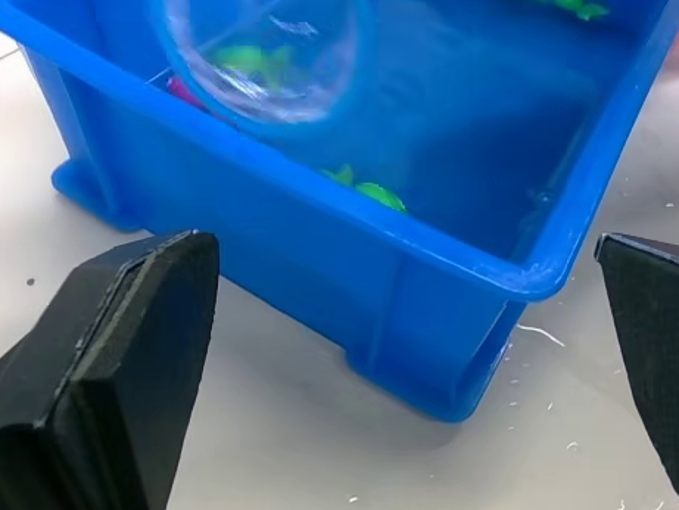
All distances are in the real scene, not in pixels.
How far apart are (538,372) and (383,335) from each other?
71 millimetres

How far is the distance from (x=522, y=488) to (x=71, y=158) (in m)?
0.204

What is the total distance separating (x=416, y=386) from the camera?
0.188 meters

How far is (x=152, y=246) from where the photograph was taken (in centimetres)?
8.1

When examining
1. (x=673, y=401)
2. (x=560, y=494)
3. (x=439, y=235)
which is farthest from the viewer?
(x=560, y=494)

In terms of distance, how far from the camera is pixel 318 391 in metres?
0.197

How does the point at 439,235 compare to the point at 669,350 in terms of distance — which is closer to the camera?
the point at 669,350

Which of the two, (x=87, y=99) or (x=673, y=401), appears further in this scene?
(x=87, y=99)

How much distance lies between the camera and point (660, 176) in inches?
11.13

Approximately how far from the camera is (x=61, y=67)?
0.170 metres

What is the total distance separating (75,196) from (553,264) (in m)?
0.182

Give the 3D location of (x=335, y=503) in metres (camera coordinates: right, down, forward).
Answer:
(-0.001, 0.076, 0.175)

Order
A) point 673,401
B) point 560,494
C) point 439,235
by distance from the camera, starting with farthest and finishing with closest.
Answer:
point 560,494
point 439,235
point 673,401

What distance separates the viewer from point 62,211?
0.238m

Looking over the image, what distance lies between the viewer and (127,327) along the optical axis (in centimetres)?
6.4

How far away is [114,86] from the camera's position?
161mm

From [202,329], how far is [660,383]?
0.067 meters

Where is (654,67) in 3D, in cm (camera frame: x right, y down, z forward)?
(10.9, -6.5, 19.6)

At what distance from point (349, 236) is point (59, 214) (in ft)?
0.460

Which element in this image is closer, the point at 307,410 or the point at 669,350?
the point at 669,350

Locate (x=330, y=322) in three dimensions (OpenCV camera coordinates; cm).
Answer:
(-0.3, 2.2, 19.6)

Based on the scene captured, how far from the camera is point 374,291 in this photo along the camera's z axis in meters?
0.165

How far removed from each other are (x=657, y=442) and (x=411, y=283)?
8.2cm
